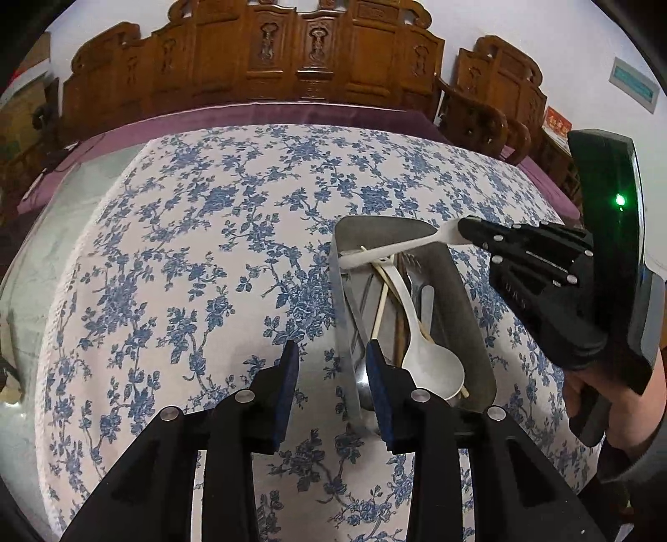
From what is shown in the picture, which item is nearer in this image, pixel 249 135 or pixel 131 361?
pixel 131 361

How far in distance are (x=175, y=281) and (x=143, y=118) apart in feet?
4.102

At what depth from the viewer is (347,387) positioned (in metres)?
0.204

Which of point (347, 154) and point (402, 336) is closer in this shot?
point (402, 336)

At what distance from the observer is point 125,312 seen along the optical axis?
0.216 meters

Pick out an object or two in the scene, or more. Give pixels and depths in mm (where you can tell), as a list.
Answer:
- white plastic utensil (392, 249)
- white plastic spoon (421, 350): 218 mm
- rectangular grey metal tray (466, 300): 221 mm

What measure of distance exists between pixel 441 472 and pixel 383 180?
0.419m

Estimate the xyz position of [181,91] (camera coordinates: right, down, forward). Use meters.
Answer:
(-0.706, -0.895, 0.776)

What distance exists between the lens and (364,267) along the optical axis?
28.7cm

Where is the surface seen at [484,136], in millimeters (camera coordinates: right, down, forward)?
(533, -516, 677)

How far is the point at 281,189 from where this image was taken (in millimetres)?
352

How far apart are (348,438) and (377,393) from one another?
126 millimetres

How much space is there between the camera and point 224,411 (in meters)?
0.072

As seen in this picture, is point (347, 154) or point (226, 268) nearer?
point (226, 268)

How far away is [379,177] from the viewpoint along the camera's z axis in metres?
0.404

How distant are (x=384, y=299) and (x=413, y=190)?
0.234 m

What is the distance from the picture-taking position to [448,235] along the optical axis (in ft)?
0.676

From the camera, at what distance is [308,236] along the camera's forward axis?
0.306 metres
